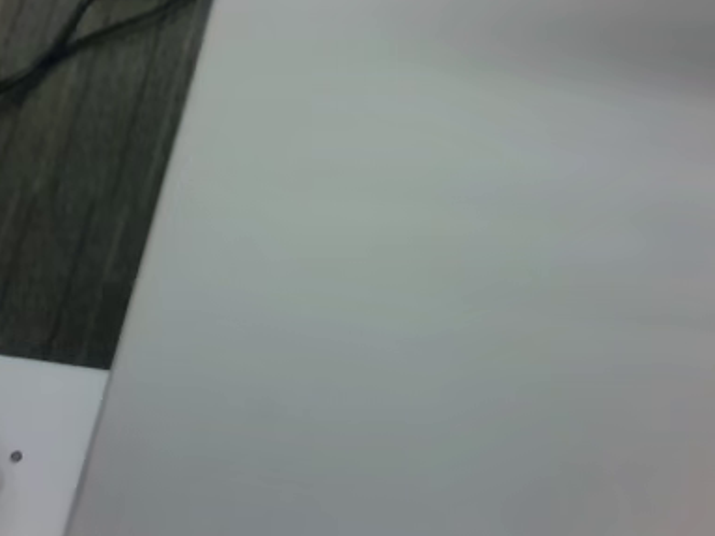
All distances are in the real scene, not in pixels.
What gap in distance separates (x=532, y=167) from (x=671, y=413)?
0.06m

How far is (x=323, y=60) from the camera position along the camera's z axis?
0.899 ft

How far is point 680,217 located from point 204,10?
1.04 meters

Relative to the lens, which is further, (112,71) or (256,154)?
(112,71)

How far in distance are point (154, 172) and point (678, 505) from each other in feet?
3.19

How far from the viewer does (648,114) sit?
10.38 inches

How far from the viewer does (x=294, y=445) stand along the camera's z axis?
235 millimetres

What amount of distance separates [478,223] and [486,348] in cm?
3.0

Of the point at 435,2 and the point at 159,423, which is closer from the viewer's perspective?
the point at 159,423

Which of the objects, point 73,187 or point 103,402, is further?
point 73,187

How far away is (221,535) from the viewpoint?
0.23 m

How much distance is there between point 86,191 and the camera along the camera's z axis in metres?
1.15

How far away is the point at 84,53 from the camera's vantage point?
1.21 m

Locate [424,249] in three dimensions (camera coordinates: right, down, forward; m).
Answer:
(0.015, -0.004, 0.252)

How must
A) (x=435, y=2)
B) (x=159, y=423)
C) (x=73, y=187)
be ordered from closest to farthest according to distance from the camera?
(x=159, y=423) < (x=435, y=2) < (x=73, y=187)

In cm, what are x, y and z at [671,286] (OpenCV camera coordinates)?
(6.7, 0.4, 24.6)

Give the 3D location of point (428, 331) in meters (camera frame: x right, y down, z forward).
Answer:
(0.015, 0.014, 0.244)

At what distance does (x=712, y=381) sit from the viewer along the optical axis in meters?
0.24

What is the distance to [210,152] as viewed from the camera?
10.43 inches

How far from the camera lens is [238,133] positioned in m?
0.27

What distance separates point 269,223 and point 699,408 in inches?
3.94

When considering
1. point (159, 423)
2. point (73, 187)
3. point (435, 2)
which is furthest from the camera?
point (73, 187)

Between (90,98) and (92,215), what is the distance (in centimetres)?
14.0
